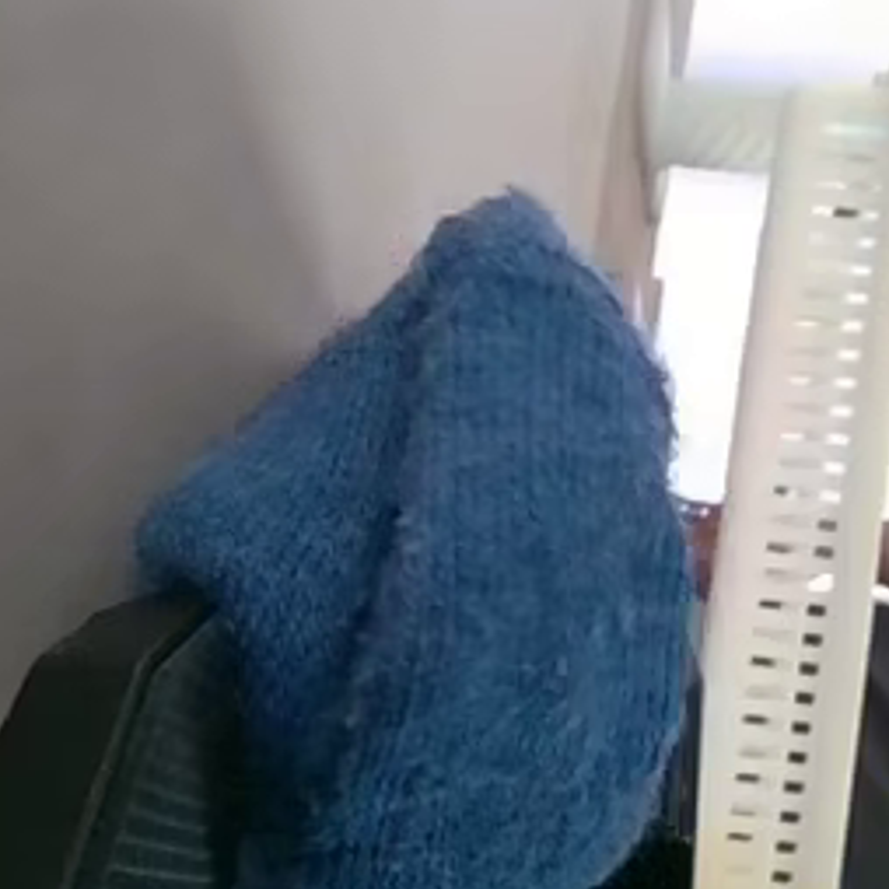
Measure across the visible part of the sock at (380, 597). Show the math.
Actual size ≈ 4.4 cm
Edge pixels: (225, 438), (628, 852)
Size in pixels = √((628 − 225)² + (852 − 438)²) = 578 px
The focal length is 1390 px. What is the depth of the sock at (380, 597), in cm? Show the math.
Distance from the camera = focal length × actual size / size in pixels = 1390 × 4.4 / 578 = 10.6 cm
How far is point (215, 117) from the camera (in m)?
0.113
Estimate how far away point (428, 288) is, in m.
0.114
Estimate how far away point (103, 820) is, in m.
0.071
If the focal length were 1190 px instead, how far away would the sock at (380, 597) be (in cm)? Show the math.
Distance from the camera = focal length × actual size / size in pixels = 1190 × 4.4 / 578 = 9.1 cm
